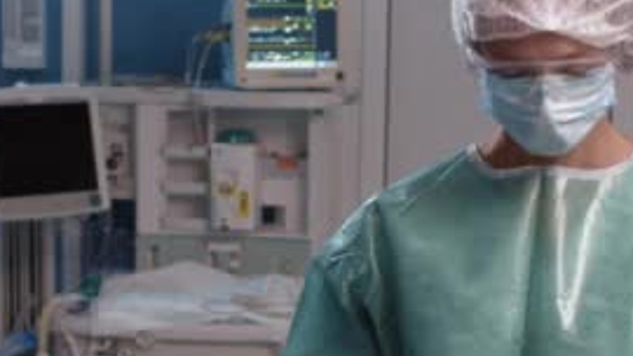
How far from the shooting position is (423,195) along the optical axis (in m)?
1.44

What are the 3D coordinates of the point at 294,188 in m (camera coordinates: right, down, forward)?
(-0.06, 0.03, 3.85)

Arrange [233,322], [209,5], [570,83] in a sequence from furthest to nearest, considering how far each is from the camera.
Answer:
[209,5]
[233,322]
[570,83]

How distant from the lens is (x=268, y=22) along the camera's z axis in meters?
3.70

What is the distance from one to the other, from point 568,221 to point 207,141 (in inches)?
98.9

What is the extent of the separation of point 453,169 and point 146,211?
2.46 meters

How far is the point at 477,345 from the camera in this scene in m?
1.38

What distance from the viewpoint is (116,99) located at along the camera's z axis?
150 inches

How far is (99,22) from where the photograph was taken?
13.8 ft

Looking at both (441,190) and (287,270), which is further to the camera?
(287,270)

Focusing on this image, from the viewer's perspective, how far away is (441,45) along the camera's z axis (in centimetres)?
420

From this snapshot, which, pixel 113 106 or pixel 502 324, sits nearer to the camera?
pixel 502 324

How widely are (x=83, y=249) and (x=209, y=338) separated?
91 centimetres

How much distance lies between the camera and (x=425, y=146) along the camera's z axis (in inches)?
167

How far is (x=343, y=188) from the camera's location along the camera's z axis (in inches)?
167

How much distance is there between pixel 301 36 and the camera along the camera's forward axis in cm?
373

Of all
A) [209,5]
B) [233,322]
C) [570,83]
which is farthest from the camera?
[209,5]

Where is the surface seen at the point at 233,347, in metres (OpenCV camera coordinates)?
(-0.21, 0.42, 3.41)

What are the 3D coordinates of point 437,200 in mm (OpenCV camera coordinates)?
(125, 23, 1434)

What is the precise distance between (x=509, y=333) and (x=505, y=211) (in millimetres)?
124

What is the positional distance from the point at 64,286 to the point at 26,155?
66cm

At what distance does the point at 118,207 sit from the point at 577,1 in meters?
2.89
